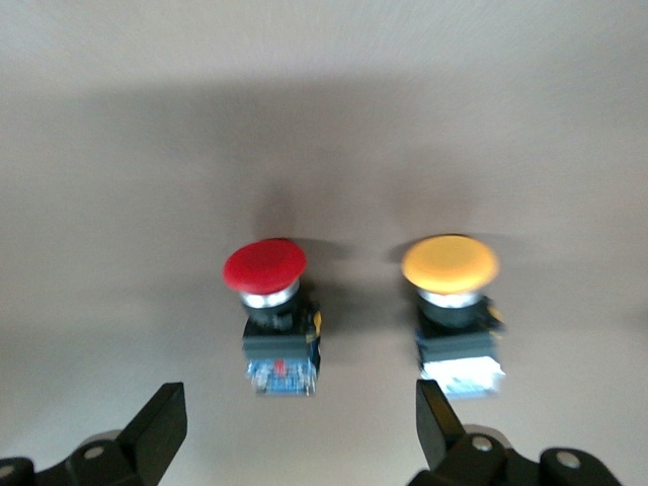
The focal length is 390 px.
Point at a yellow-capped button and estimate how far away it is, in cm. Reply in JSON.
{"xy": [443, 263], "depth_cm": 15.9}
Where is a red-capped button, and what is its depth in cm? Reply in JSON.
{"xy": [264, 267], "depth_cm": 16.9}
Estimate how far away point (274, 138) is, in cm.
16.6
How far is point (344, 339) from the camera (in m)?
0.21
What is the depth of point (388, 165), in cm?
16.7
